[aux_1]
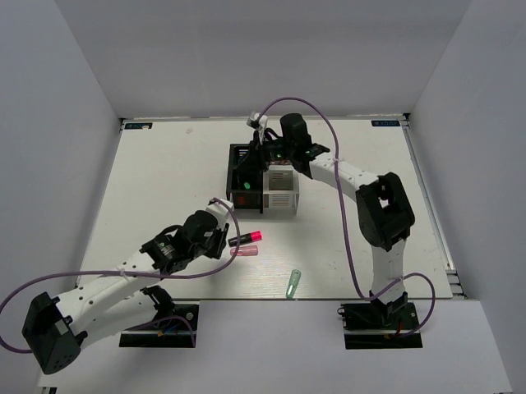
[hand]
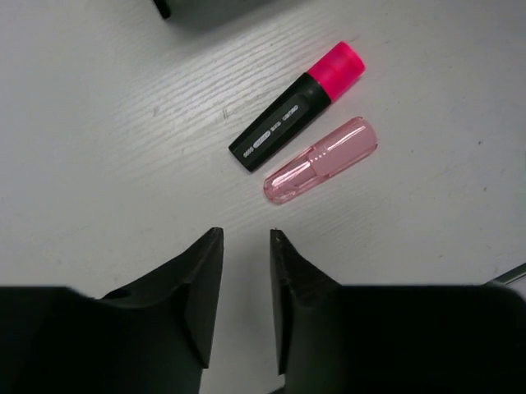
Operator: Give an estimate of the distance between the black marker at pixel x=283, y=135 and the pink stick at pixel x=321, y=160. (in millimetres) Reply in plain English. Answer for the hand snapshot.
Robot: Just about 30 mm.
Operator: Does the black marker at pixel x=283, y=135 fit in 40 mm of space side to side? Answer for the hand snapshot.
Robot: Yes
